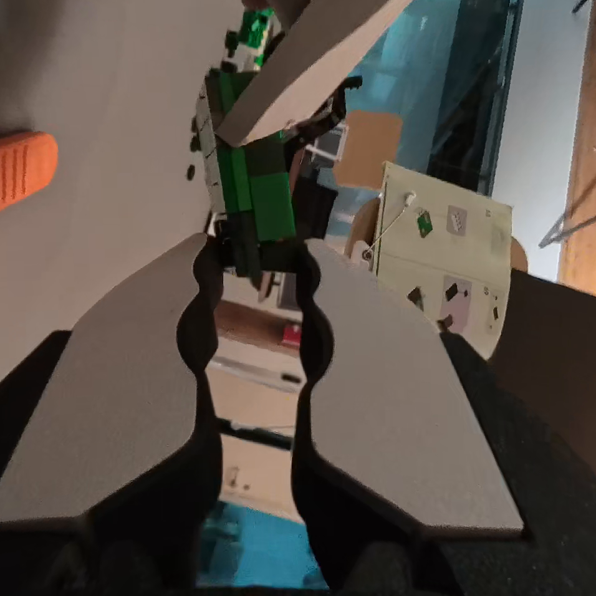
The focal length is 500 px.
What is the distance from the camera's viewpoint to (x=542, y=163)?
455.9 cm

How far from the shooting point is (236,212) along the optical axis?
0.121m

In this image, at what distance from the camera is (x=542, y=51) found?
15.784 ft

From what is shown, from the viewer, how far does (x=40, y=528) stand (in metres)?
0.060

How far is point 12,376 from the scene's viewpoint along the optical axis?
0.080m

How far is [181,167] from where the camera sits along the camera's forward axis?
314 mm

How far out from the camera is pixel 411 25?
487.4 centimetres

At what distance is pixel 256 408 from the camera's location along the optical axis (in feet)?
12.959

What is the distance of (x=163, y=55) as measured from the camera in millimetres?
222
